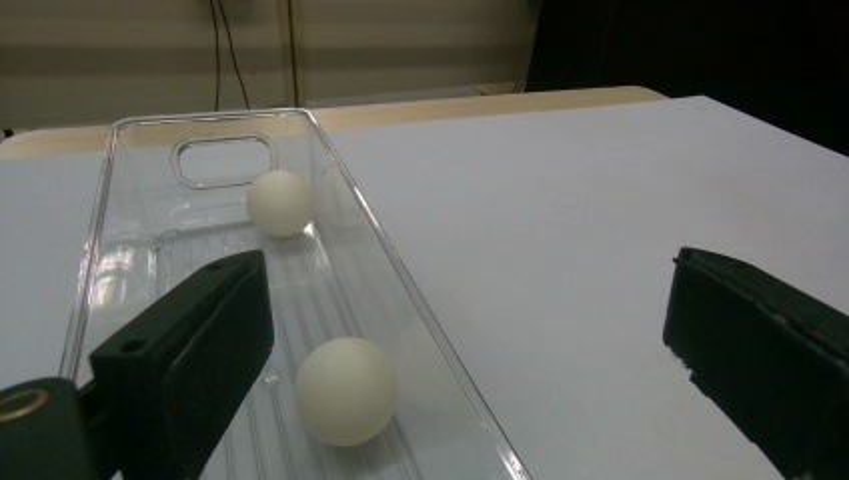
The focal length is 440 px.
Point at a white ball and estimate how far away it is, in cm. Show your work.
Pixel: (345, 383)
Edges: (346, 339), (346, 445)
Apparent span = 445 - 339 = 106 px
Physical span: about 3.9 cm
Distance = focal length * physical span / apparent span = 440 * 3.9 / 106 = 16.2 cm
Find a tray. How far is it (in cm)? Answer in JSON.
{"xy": [189, 231], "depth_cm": 27.0}
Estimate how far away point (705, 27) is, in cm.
94.6
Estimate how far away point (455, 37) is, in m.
1.56
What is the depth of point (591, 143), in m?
0.44
